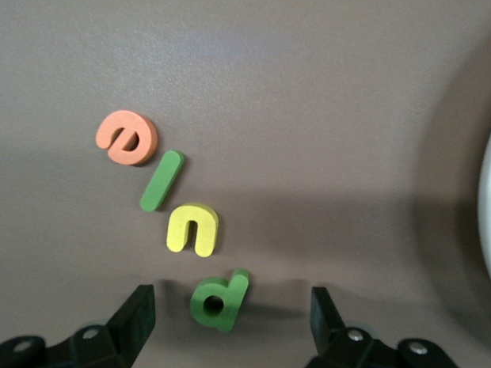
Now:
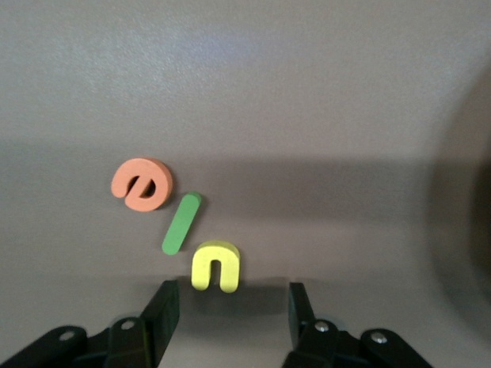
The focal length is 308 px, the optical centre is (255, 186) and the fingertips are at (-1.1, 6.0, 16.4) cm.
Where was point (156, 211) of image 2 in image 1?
[138, 167]
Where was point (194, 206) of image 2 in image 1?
[175, 163]
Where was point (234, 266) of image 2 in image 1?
[211, 228]
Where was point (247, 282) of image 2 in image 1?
[226, 251]
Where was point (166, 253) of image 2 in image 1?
[144, 210]
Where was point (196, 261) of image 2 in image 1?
[173, 221]
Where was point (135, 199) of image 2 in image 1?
[118, 151]
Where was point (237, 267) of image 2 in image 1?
[214, 230]
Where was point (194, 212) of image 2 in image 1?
[174, 169]
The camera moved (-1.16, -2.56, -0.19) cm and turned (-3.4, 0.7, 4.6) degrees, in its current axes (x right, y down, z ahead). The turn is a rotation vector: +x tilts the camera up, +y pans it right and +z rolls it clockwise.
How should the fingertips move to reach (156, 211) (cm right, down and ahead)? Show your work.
Match in image 1: (138, 167)
Lens distortion: small
Corrected for the turn = (138, 167) rotated by (3.4, -0.7, -4.6) degrees = (131, 158)
Shift in y = 158 − 211 = -53 px
Pixels from centre = 158 − 186 = -28 px
Depth = (focal length × move down − pixels from centre × move ahead) / shift = (308 × (-2.56) − (-28) × (-0.19)) / (-53) = (-788.48 − 5.32) / (-53) = -793.8 / (-53) = 15.0 cm
Right of the camera = (x − centre x) × depth / focal length = (156 − 255) × 15.0 / 308 = -4.8 cm
Down from the camera = (y − centre y) × depth / focal length = (211 − 186) × 15.0 / 308 = 1.2 cm
Offset = (right, down, depth) − fingertips = (-4.8, 1.2, 15.0) − (-1.1, 6.0, 16.4) = (-3.7, -4.8, -1.4) cm
Is that point where the fingertips would close? no
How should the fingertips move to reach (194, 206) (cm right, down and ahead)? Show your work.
Match in image 1: (175, 163)
Lens distortion: small
Corrected for the turn = (175, 163) rotated by (3.4, -0.7, -4.6) degrees = (168, 151)
Shift in y = 151 − 206 = -55 px
Pixels from centre = 151 − 186 = -35 px
Depth = (focal length × move down − pixels from centre × move ahead) / shift = (308 × (-2.56) − (-35) × (-0.19)) / (-55) = (-788.48 − 6.65) / (-55) = -795.13 / (-55) = 14.5 cm
Right of the camera = (x − centre x) × depth / focal length = (194 − 255) × 14.5 / 308 = -2.9 cm
Down from the camera = (y − centre y) × depth / focal length = (206 − 186) × 14.5 / 308 = 0.9 cm
Offset = (right, down, depth) − fingertips = (-2.9, 0.9, 14.5) − (-1.1, 6.0, 16.4) = (-1.8, -5.1, -1.9) cm
Is that point where the fingertips would close? no
